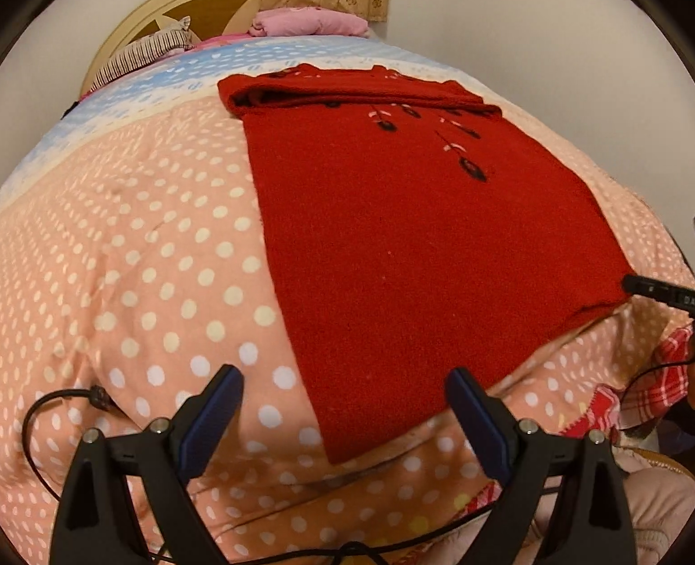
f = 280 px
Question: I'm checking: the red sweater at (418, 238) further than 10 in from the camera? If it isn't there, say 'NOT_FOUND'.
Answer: no

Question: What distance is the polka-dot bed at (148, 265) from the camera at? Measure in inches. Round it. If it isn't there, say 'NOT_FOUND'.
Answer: 5

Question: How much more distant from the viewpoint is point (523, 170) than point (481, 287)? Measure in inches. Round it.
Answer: 3

